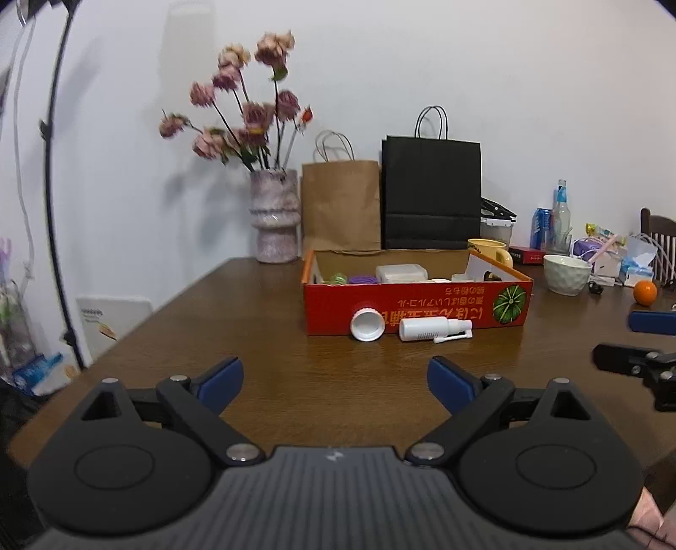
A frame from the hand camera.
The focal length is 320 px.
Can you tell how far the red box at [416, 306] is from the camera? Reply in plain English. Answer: The distance between the lens and the red box at [416, 306] is 0.396 m.
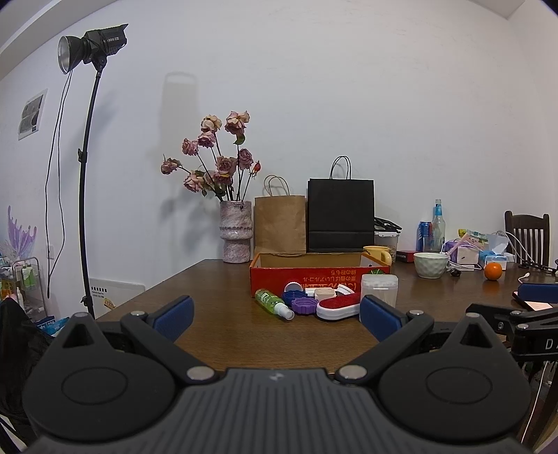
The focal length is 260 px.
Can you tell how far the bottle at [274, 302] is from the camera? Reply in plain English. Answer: The distance between the lens and the bottle at [274, 302] is 0.480 m.
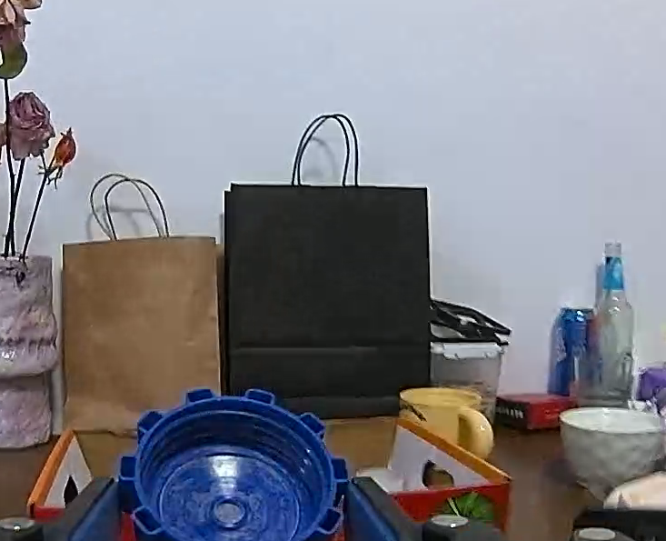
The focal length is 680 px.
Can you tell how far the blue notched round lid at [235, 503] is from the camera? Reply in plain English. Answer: The distance between the lens and the blue notched round lid at [235, 503] is 0.152 m.
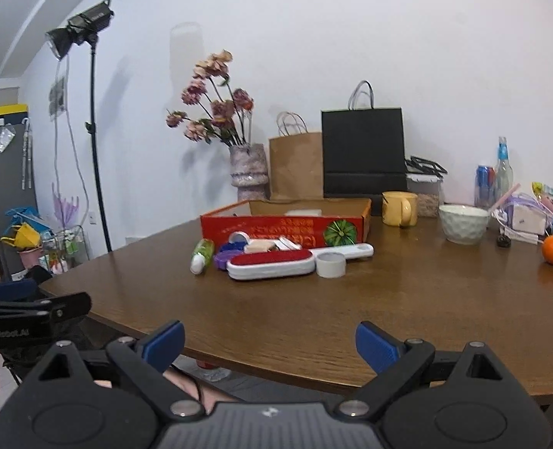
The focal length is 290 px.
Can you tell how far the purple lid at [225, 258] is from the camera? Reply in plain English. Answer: The distance between the lens and the purple lid at [225, 258] is 0.460 m.
